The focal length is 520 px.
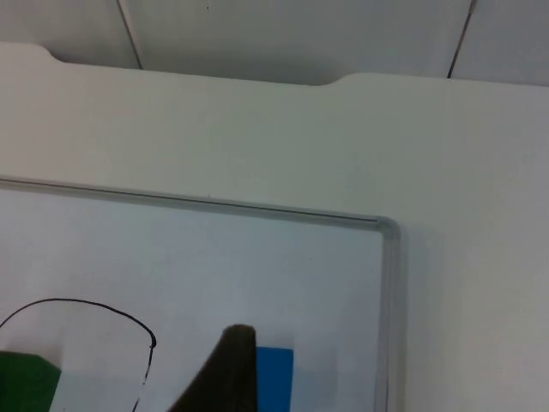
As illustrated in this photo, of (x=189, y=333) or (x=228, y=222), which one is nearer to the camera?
(x=189, y=333)

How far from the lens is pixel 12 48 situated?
698 millimetres

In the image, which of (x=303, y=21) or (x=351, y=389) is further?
(x=303, y=21)

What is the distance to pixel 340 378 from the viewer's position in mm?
458

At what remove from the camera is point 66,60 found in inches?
28.06

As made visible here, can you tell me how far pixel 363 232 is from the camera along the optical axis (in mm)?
530

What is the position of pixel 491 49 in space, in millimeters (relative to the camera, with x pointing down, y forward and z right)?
(-192, 589, 243)

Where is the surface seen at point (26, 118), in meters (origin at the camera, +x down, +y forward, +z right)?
(-0.124, 0.633, -0.297)

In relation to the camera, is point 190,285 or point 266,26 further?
point 266,26

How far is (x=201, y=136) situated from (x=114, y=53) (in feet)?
0.61

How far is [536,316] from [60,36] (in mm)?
635

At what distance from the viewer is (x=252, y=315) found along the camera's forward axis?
1.605 ft

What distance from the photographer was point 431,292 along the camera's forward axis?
0.50 meters

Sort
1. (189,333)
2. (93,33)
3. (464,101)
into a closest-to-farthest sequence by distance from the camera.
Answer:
(189,333), (464,101), (93,33)

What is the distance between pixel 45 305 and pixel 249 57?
37.5 cm

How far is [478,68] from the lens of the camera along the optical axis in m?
0.62

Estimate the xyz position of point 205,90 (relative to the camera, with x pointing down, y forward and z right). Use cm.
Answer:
(-16.1, 64.7, -8.4)

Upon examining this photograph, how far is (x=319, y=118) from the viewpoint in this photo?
0.62 m

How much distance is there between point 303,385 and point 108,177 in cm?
31.1

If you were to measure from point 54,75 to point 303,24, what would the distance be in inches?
12.66

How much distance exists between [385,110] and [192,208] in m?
0.26

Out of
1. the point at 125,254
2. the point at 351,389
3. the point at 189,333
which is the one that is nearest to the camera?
the point at 351,389

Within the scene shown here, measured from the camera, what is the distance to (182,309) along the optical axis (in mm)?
496
